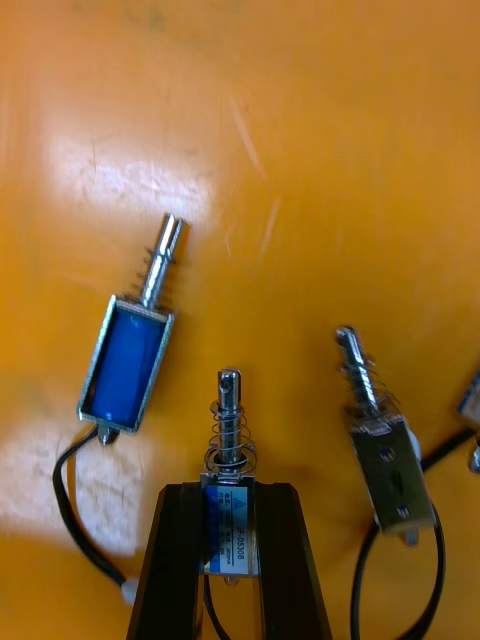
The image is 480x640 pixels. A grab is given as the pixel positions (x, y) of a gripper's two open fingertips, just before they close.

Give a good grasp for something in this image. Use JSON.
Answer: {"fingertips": [[74, 304], [215, 355]]}

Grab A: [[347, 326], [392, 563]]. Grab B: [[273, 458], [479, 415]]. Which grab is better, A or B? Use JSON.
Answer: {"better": "A", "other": "blocked"}

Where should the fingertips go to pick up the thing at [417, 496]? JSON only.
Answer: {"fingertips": [[284, 401], [464, 513]]}

